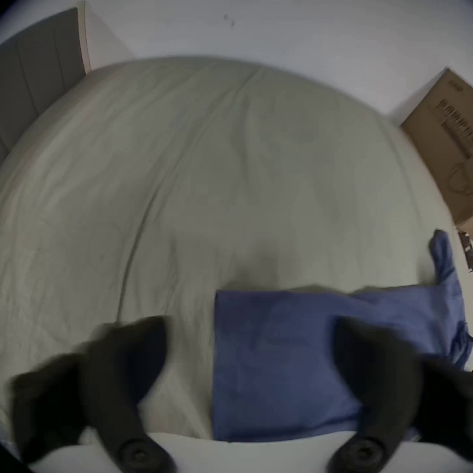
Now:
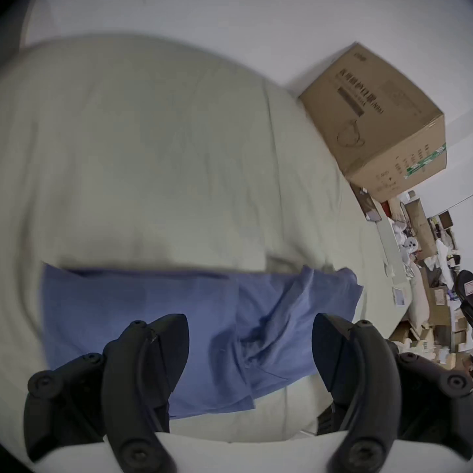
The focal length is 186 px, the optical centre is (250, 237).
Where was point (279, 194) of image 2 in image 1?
[417, 268]
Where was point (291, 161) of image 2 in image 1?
[421, 225]
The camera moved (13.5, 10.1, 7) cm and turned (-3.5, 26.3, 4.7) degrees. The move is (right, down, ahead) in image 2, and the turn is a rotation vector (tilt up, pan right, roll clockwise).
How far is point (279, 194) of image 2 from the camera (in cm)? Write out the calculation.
Same point in image 1: (417, 268)
Lens distortion: too large to triangulate
Estimated depth ≈ 34.0 cm
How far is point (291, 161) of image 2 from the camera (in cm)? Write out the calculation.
Same point in image 1: (421, 225)
Lens distortion: too large to triangulate
Estimated depth ≈ 42.3 cm
